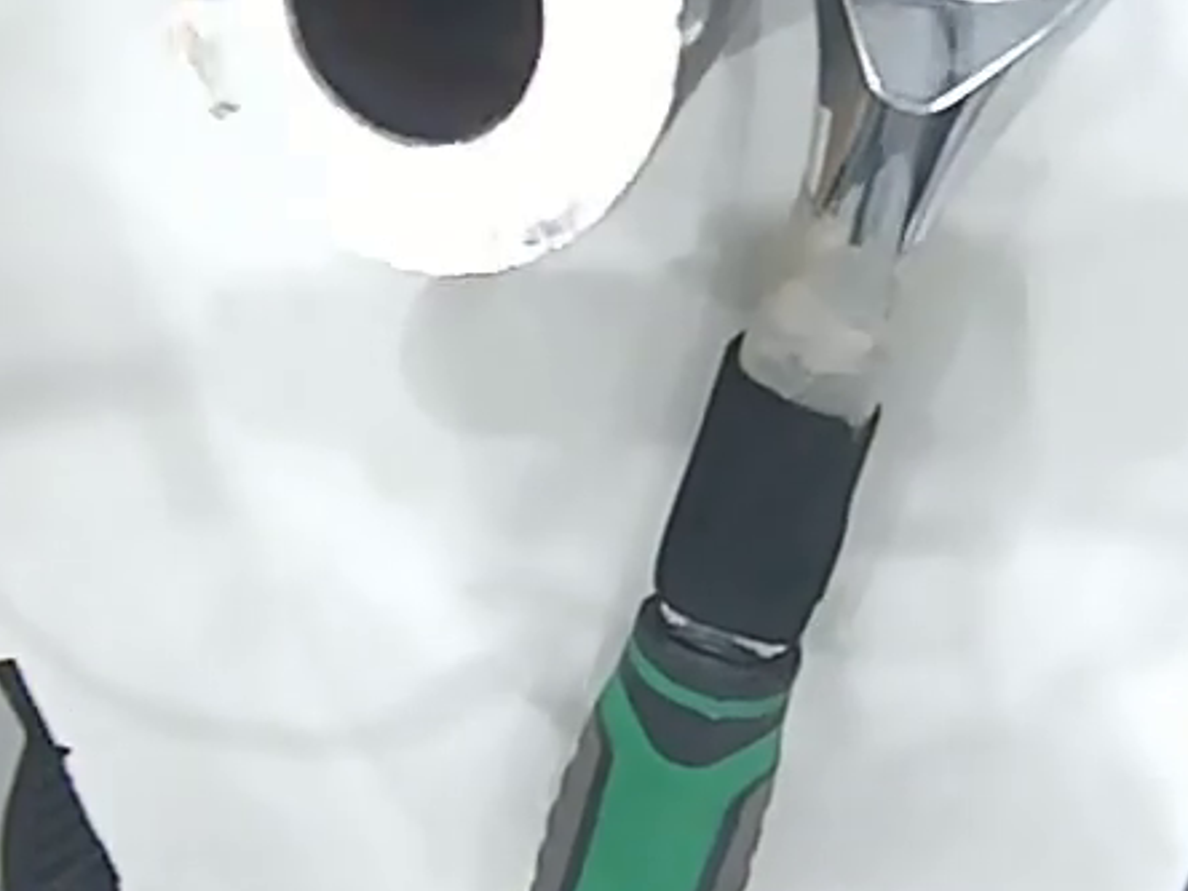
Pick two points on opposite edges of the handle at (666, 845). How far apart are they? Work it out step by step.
Actual size ≈ 2.7 cm
Edges: (555, 805), (746, 875)
Apparent size = √((746 - 555)² + (875 - 805)²) = 203 px
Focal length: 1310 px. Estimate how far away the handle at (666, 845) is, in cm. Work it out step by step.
Distance = focal length · actual size / apparent size = 1310 · 2.7 / 203 = 17.4 cm
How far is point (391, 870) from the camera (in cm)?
22.4
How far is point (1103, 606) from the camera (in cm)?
17.4
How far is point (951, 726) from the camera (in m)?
0.189
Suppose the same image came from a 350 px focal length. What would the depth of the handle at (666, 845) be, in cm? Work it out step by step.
Distance = focal length · actual size / apparent size = 350 · 2.7 / 203 = 4.7 cm
